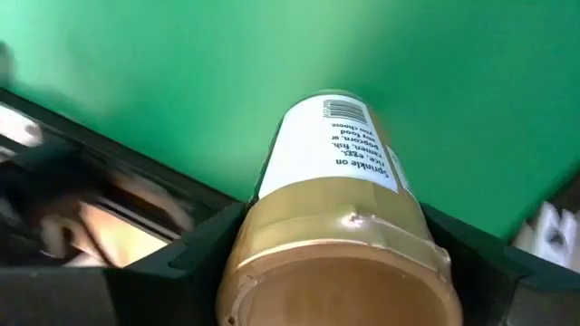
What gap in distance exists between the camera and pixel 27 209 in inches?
8.73

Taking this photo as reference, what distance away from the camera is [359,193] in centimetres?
7.1

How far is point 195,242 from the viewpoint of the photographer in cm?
7.3

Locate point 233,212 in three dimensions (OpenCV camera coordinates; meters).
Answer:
(-0.019, 0.015, 0.095)

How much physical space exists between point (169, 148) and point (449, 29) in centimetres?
22.7

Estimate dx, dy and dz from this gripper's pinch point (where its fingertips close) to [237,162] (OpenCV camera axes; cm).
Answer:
(-5.6, -2.2, 13.7)

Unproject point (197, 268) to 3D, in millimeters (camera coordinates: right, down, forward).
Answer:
(-20, 22, 62)

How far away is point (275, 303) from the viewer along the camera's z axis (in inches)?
2.61

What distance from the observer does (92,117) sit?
0.267 meters

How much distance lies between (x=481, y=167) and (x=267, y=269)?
189 mm

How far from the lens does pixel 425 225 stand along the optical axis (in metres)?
0.079

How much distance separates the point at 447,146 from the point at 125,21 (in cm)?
24.8

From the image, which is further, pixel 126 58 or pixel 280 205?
pixel 126 58

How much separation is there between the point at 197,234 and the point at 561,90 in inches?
8.13

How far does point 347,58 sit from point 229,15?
0.084 m

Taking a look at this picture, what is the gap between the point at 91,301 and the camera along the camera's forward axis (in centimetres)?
3.6

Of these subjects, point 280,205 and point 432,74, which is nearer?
point 280,205

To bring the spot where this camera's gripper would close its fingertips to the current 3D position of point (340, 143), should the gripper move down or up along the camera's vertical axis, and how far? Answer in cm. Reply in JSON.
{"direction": "up", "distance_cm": 2.6}

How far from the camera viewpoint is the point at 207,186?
0.262 metres

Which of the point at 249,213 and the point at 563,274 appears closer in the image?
the point at 563,274

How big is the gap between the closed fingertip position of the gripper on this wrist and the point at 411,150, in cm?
12.2

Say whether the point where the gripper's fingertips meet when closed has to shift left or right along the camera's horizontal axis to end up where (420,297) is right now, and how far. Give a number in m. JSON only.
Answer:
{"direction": "right", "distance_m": 0.017}

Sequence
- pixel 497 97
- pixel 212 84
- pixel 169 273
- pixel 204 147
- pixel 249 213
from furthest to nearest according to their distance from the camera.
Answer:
pixel 204 147
pixel 212 84
pixel 497 97
pixel 249 213
pixel 169 273

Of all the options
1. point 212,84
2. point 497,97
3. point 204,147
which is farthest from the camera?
point 204,147

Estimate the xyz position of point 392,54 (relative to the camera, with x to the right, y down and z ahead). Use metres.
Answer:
(0.062, -0.069, 0.180)

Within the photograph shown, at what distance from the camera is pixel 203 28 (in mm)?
204

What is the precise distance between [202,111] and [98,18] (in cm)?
10.4
